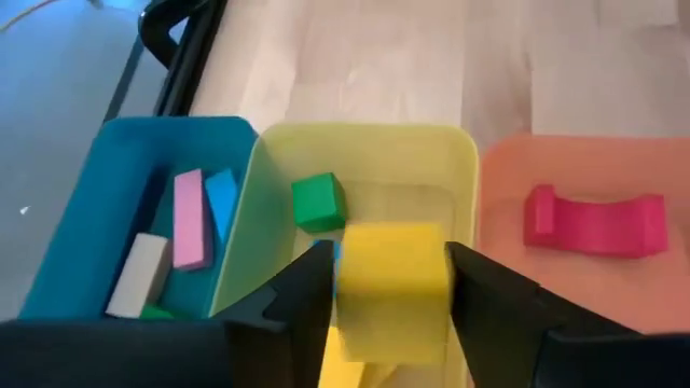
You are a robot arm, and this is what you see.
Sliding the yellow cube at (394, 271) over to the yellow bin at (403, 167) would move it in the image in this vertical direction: up.
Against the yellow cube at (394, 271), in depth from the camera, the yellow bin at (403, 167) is farther.
